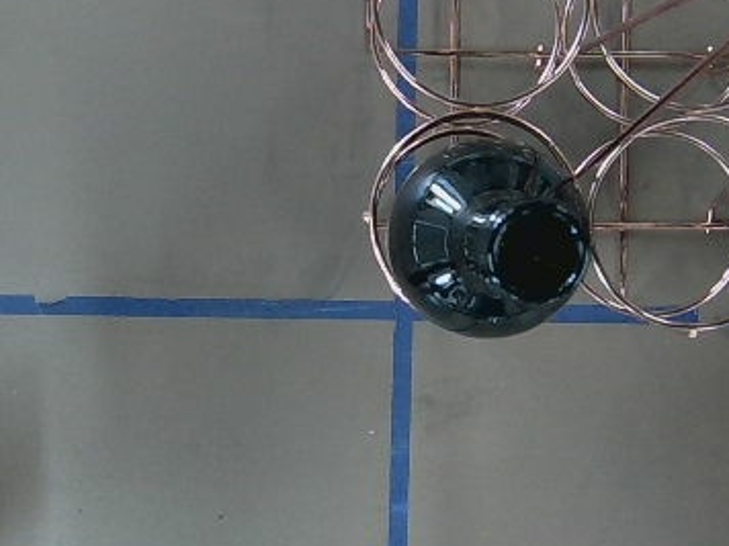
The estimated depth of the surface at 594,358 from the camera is 0.487 m.
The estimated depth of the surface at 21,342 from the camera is 0.495 m.
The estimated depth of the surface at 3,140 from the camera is 0.491 m.
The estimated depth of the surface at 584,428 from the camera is 0.488 m.
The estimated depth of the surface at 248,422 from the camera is 0.493 m.
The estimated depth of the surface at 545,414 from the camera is 0.489 m.
